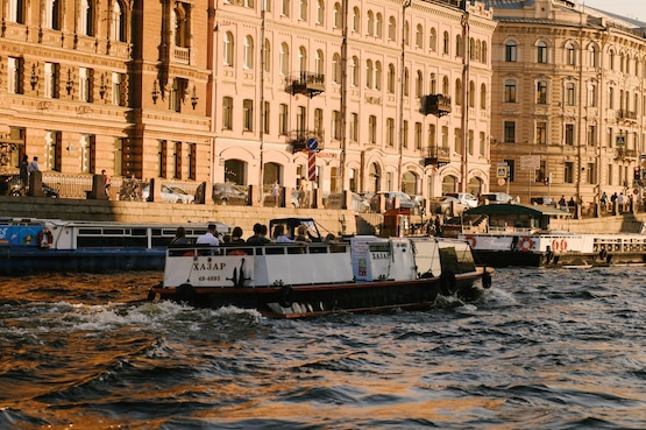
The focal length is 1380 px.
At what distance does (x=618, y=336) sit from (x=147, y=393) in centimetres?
1157

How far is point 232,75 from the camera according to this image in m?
65.1

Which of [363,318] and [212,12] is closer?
[363,318]

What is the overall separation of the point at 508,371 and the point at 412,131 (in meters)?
58.7

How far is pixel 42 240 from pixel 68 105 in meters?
15.9

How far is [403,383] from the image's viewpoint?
19087 millimetres

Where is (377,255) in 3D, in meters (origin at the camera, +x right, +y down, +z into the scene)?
(1.21, 0.90, 30.49)

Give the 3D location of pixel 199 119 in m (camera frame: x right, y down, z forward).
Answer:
(-5.56, -4.30, 62.23)

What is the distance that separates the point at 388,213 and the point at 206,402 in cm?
4475

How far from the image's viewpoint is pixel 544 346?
2425cm

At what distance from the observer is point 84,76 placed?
5687 cm

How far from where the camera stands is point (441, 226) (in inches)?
2443

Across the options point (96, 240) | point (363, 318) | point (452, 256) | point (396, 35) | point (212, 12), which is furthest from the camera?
point (396, 35)

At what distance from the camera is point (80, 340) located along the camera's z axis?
2226cm

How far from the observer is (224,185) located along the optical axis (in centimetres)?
5514

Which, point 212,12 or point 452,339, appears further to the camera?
point 212,12

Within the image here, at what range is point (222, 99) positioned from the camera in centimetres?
6464

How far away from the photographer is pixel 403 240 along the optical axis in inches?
1244

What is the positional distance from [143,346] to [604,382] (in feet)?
23.7

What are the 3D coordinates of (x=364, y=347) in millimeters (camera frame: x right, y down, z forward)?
(707, 2240, 23279)

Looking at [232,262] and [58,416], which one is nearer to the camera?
[58,416]

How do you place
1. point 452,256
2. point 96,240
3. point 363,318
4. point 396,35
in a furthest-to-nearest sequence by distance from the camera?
1. point 396,35
2. point 96,240
3. point 452,256
4. point 363,318

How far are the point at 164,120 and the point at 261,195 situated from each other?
627cm
